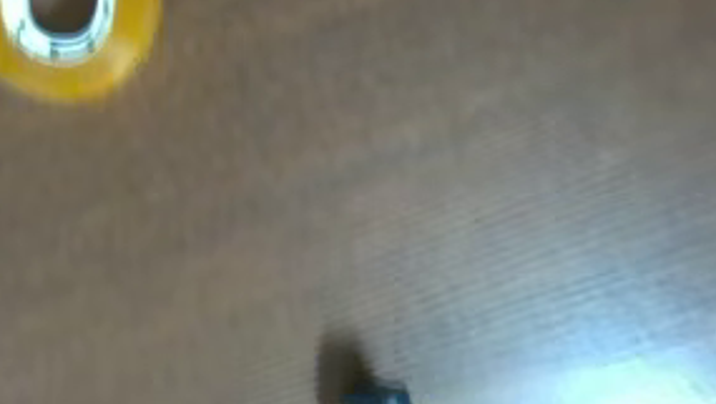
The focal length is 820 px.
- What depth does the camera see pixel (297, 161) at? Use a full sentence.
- Along the camera's viewing axis, pixel (297, 161) is 23.8 cm out.
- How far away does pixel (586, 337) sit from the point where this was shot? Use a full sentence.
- The picture puts pixel (586, 337) at a depth of 26.1 cm.
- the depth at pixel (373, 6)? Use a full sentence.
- In this image, the depth of pixel (373, 6) is roughly 23.6 cm.
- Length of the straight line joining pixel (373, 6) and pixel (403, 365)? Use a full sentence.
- Between pixel (373, 6) and pixel (403, 365), the distance is 10.8 cm.
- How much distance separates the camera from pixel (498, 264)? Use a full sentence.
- Looking through the camera, pixel (498, 264) is about 25.3 cm away.
